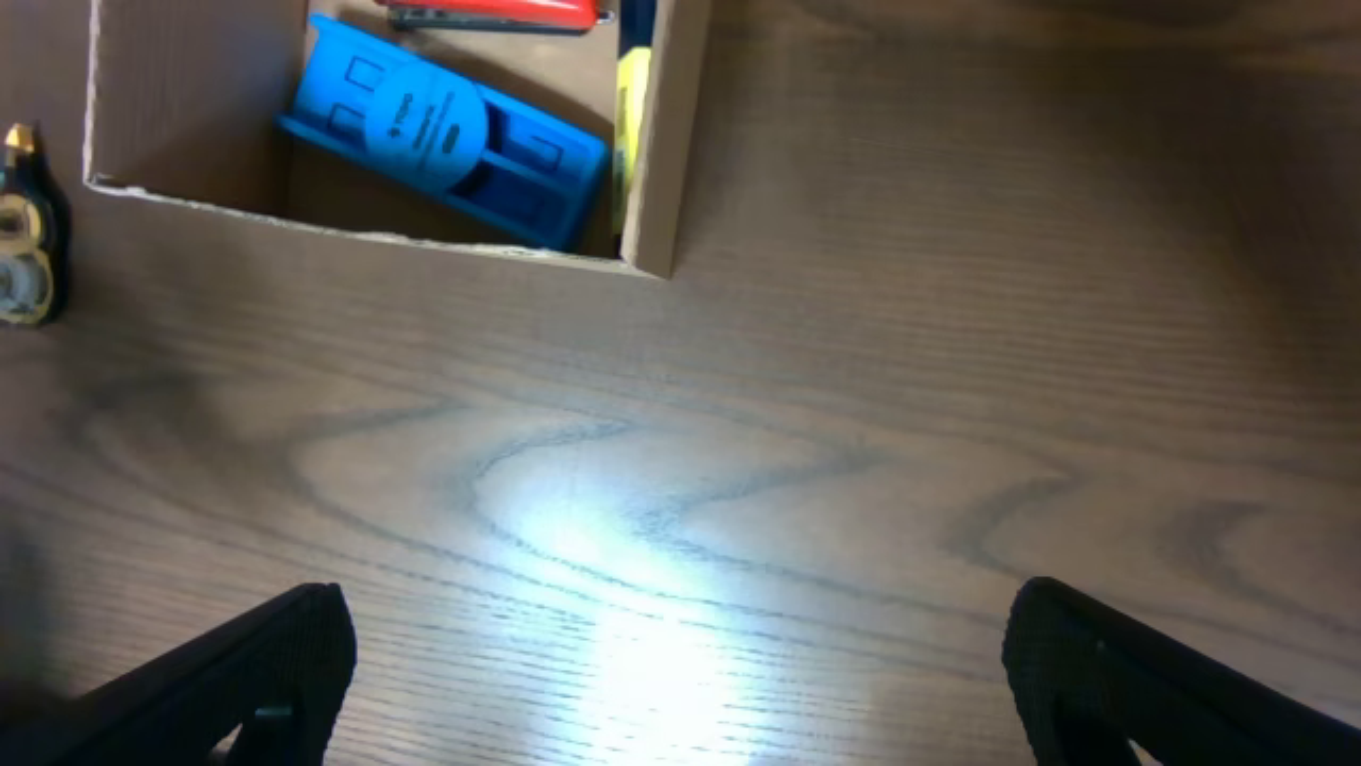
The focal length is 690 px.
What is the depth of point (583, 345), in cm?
31.9
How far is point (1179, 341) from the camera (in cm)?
29.2
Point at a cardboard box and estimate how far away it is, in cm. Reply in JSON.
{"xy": [196, 60], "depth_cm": 26.0}
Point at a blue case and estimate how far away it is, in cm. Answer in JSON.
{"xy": [390, 109], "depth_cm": 28.8}
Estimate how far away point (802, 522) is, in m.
0.316
